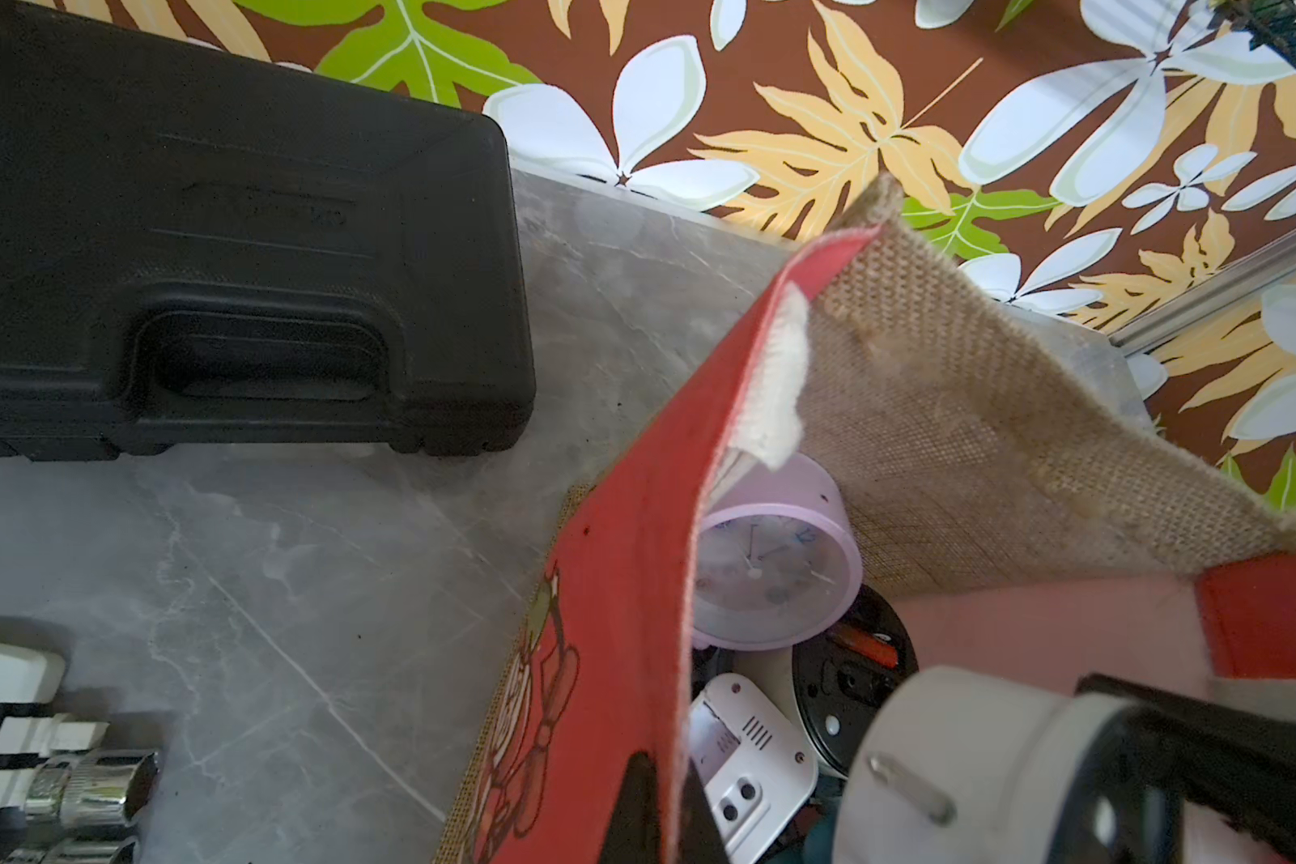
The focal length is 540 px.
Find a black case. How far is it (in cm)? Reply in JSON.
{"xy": [204, 247], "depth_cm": 23.5}
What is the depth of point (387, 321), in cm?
25.8
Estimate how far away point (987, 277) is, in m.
0.624
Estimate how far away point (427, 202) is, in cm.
28.7
